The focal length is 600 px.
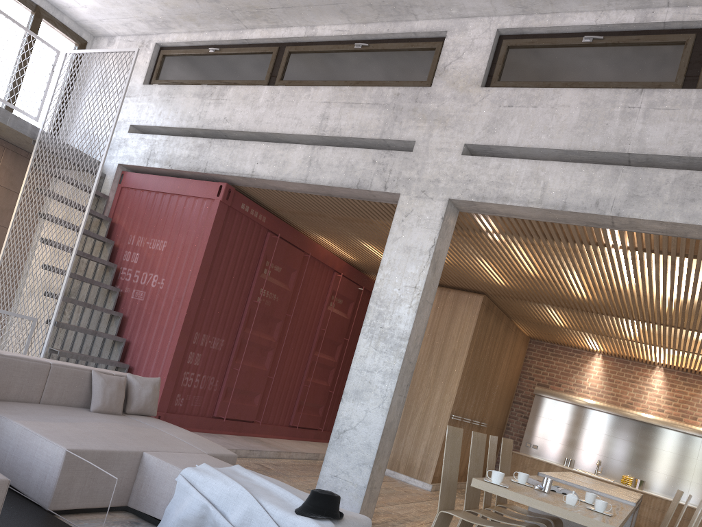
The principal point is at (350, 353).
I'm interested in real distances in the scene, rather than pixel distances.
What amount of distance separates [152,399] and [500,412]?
8.30 metres

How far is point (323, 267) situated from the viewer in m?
9.58

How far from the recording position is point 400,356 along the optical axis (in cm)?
573

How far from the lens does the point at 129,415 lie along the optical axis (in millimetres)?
5299

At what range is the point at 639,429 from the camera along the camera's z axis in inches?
449

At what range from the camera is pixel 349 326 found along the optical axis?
1073 cm

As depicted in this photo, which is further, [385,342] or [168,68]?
[168,68]

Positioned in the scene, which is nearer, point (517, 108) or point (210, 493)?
point (210, 493)

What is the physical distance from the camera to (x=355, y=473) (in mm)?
5742

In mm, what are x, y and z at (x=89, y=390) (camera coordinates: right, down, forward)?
(-2197, 302, 5050)

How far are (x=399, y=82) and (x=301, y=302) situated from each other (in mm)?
3809

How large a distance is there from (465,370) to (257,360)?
3355mm

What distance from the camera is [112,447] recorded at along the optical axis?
4.03 m

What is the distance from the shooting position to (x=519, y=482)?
504cm

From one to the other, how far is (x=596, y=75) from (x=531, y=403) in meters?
8.34

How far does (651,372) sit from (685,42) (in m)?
7.99

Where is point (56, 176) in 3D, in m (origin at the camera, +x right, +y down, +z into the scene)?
(-3.73, -2.25, 7.61)

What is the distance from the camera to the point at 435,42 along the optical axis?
246 inches

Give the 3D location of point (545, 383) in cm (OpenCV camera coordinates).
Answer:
(412, 63, 1274)

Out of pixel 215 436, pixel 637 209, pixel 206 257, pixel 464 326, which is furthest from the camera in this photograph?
pixel 464 326

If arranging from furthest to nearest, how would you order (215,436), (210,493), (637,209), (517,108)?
(215,436)
(517,108)
(637,209)
(210,493)

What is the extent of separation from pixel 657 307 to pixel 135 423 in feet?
20.6
